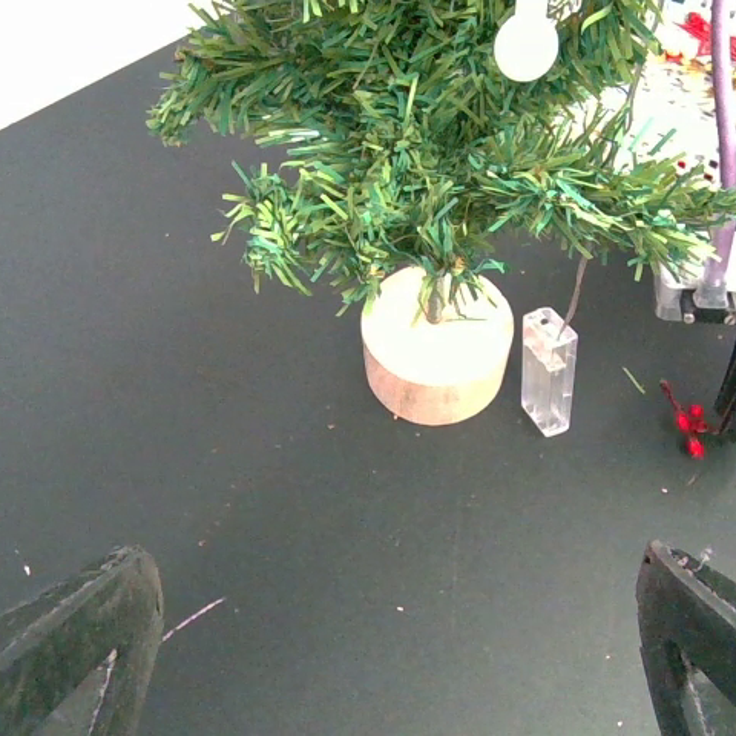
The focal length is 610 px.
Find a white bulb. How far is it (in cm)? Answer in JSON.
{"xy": [525, 49], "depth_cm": 14.4}
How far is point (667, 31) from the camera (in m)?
0.598
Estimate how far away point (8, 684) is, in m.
0.060
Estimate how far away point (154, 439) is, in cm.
38.5
